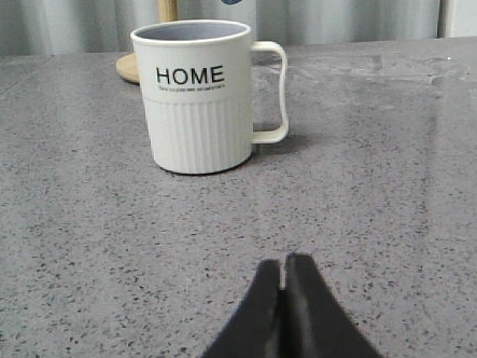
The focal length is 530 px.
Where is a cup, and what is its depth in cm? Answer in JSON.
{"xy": [194, 63], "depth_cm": 34.6}
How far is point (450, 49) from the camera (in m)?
0.723
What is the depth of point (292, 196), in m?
0.352
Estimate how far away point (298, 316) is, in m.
0.089
